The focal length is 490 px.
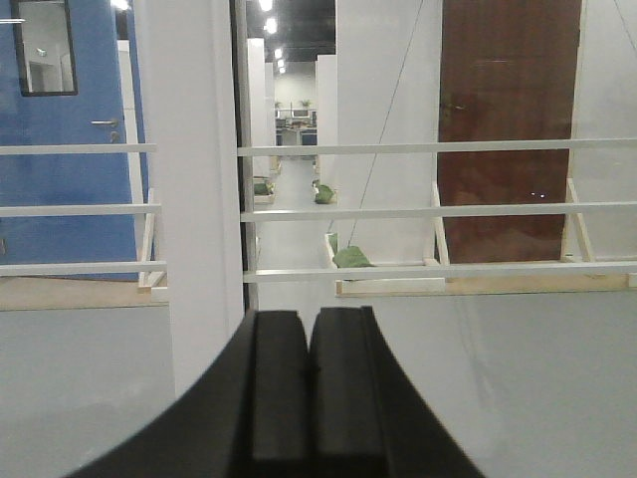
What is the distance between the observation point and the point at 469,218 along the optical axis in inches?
20.17

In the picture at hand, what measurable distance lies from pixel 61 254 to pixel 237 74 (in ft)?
0.864

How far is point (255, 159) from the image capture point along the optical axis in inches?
20.01

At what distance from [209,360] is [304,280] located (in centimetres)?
13.0

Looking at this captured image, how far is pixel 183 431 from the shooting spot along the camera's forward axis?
0.071 m

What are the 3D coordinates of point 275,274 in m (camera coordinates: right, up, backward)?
(-0.032, -0.064, -0.556)

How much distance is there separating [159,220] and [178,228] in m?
0.071

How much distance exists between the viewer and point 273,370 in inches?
3.49

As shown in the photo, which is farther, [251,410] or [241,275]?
[241,275]

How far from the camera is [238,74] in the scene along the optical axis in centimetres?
50.9

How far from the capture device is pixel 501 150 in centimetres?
49.8

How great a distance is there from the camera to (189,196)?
0.474 metres

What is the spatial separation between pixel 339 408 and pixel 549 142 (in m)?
0.494

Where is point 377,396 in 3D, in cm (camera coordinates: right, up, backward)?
(1.2, -2.9, -8.1)

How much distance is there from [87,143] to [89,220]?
8.2 cm

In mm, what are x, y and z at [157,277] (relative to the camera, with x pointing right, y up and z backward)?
(-165, -67, -558)

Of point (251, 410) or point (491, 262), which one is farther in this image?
point (491, 262)

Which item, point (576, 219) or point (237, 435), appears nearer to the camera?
point (237, 435)

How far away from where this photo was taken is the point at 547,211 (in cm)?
50.7

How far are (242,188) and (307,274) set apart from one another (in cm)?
11.9

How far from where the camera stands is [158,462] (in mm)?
64
